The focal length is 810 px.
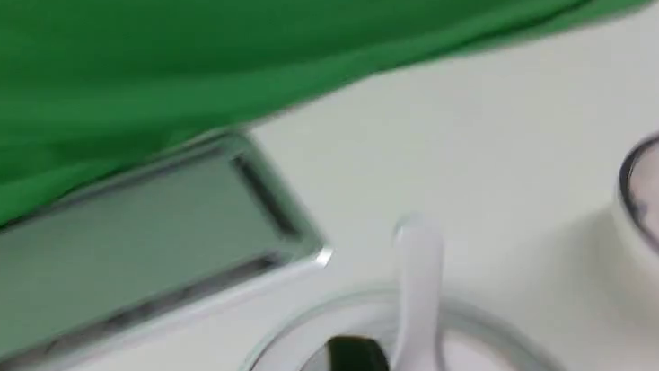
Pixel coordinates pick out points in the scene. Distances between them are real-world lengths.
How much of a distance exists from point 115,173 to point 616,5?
0.379 metres

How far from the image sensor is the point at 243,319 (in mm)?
434

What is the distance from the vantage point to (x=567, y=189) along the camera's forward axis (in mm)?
511

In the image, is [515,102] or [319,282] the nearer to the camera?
[319,282]

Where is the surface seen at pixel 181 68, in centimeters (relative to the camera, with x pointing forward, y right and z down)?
(45.6, -8.4, -6.7)

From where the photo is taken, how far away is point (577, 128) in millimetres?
543

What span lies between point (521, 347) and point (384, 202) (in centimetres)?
11.7

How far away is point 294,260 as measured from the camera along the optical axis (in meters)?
0.458

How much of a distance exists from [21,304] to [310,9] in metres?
0.234

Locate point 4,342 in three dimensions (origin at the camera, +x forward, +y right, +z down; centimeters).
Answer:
(41.0, -17.0, 8.3)

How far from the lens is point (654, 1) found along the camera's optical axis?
0.630m

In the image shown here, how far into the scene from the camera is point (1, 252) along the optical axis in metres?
0.443

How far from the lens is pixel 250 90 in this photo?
1.627 feet

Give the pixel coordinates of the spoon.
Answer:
(423, 309)

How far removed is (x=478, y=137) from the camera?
0.530 meters

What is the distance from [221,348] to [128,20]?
17.8 cm

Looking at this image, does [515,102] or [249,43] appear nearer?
[249,43]

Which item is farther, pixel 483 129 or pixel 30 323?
pixel 483 129
